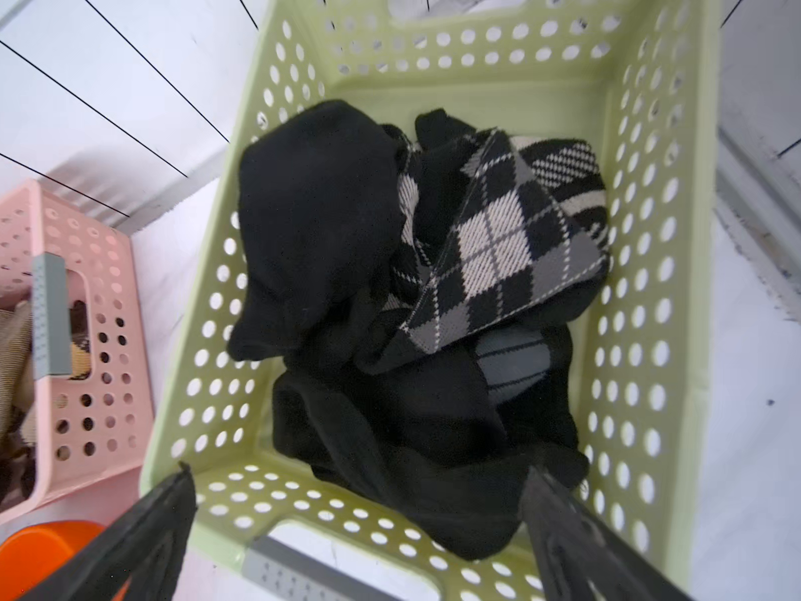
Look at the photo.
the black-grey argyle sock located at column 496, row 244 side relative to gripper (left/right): right
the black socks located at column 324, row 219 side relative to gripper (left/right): left
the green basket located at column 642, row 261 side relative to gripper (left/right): right
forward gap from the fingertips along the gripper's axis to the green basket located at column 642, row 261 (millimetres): 71
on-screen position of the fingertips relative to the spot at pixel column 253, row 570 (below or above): above
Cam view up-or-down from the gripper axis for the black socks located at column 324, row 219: up
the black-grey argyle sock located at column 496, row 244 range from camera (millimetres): 163
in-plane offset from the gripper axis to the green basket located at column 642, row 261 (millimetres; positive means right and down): [118, -38]
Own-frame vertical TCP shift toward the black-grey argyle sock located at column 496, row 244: up
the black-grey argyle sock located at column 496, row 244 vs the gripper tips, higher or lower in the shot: higher
